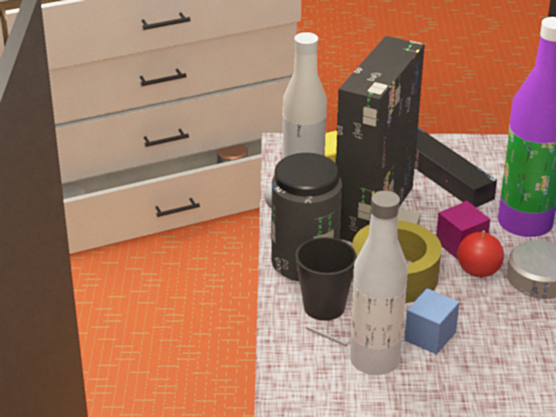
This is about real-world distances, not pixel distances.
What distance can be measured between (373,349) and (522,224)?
349 millimetres

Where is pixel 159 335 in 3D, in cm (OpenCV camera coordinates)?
(-24.9, 26.7, 264.7)

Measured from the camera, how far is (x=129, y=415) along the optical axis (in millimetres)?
2455

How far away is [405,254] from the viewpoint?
1650 mm

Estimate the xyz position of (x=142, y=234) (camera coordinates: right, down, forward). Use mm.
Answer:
(-312, 59, 2911)

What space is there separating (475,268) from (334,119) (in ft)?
5.883

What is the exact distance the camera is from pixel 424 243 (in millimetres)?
1611

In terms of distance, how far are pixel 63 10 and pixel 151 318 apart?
0.671 m

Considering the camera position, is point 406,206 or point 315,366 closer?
point 315,366

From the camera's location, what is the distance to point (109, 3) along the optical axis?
257.3 cm

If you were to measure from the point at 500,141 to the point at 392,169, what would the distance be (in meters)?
0.294

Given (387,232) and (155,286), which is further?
(155,286)

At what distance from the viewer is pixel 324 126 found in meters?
1.730

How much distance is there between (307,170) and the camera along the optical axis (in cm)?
155.7

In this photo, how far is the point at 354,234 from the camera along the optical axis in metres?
1.674

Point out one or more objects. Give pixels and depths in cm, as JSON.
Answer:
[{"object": "cup", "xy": [325, 287], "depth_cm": 151.3}, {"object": "box", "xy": [378, 129], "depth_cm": 156.7}]

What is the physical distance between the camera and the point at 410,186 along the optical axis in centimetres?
177.5

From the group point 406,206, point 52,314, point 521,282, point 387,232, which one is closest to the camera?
point 387,232
